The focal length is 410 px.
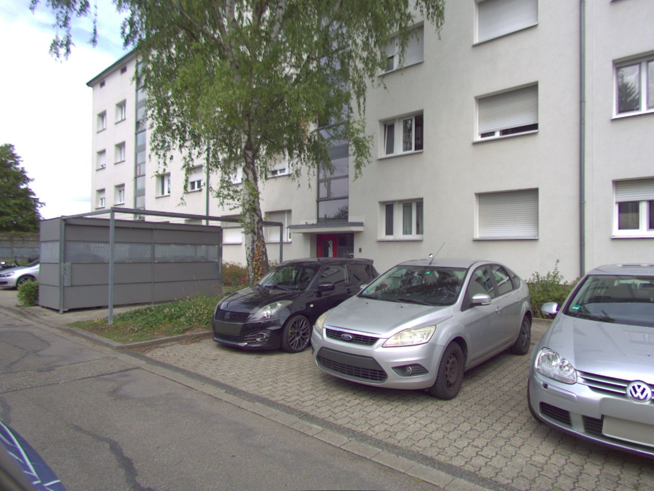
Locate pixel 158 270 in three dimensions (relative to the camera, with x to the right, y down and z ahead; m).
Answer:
(-4.81, 0.69, 11.85)

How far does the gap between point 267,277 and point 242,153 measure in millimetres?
2631

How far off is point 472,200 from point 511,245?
1.68 metres

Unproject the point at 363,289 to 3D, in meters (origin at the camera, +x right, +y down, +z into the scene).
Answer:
(0.55, 0.64, 6.04)

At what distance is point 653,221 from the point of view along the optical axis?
9.16m

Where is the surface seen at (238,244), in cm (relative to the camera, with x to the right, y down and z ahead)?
(-413, -5, 1937)

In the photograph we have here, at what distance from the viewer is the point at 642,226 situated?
30.2ft

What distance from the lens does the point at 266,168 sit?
13.7 metres

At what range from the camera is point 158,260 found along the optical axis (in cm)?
1185

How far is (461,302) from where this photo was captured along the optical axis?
4.71 meters

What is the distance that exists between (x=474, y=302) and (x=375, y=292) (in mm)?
1407

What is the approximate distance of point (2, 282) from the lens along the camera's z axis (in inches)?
678

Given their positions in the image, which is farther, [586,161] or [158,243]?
[158,243]

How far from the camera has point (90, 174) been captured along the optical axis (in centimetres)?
3174

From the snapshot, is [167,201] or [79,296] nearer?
[79,296]

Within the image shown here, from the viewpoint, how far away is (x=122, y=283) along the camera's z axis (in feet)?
36.6

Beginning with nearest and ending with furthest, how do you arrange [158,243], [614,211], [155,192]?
[614,211], [158,243], [155,192]

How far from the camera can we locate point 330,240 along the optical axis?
1578cm

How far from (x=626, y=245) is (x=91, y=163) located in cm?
3399

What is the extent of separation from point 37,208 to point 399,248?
24.8m

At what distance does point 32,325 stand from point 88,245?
229cm

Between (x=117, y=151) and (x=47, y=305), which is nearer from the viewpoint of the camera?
(x=47, y=305)

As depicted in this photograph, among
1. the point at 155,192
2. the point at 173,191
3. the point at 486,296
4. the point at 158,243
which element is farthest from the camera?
the point at 155,192
